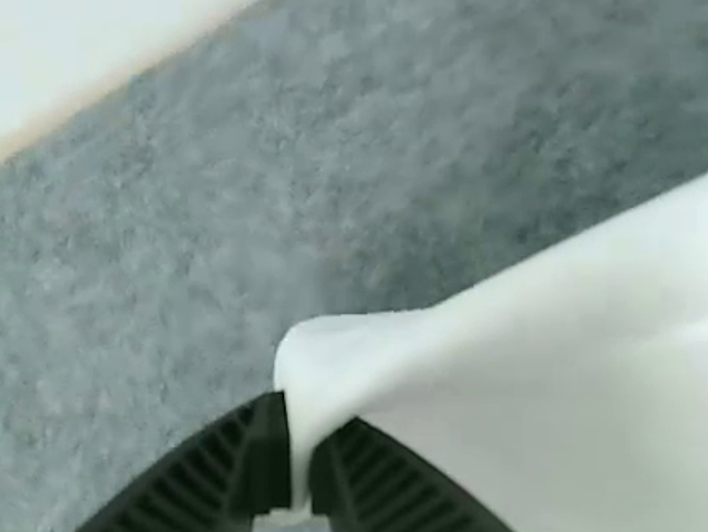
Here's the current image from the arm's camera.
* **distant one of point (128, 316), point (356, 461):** point (128, 316)
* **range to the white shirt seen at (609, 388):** 156 millimetres
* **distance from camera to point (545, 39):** 217 millimetres
